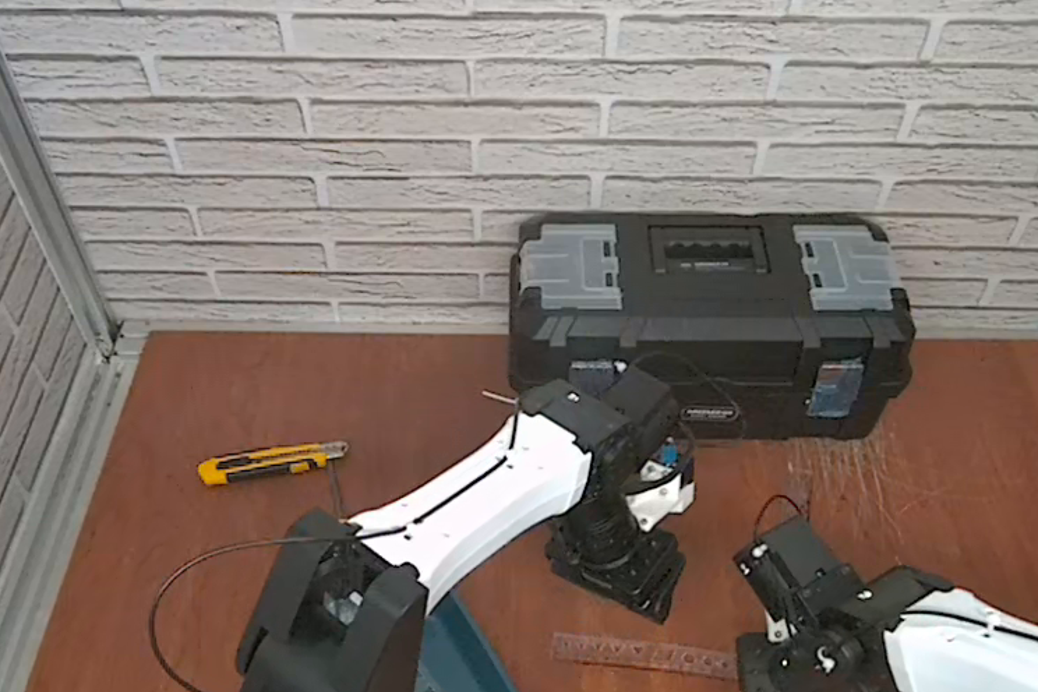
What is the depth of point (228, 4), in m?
0.95
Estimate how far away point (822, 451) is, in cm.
112.7
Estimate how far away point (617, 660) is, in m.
0.96
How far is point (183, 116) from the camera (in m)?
1.05
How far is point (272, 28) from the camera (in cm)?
97.1
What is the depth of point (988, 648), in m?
0.58
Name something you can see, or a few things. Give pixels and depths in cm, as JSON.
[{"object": "black plastic toolbox", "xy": [695, 324], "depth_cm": 99.5}]
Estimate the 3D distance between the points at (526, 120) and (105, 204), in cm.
48.3
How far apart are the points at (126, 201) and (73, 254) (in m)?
0.09
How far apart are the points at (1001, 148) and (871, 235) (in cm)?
16.1
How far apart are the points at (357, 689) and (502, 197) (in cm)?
69.7
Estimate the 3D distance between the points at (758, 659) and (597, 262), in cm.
44.1
